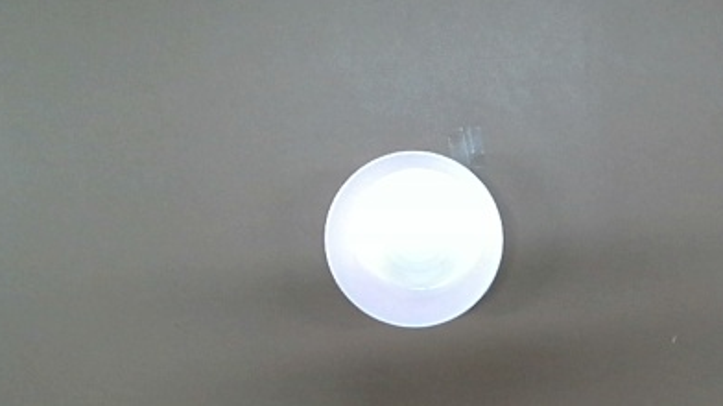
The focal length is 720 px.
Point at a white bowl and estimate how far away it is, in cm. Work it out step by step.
Pixel: (412, 227)
Opposite edges: (325, 238), (502, 238)
Size in the image = 502 - 325 = 177 px
Real size ≈ 12.6 cm
Distance from the camera = focal length × real size / size in the image = 720 × 12.6 / 177 = 51.3 cm
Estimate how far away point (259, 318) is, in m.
0.536
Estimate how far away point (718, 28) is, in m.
0.502
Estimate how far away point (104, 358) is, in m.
0.540
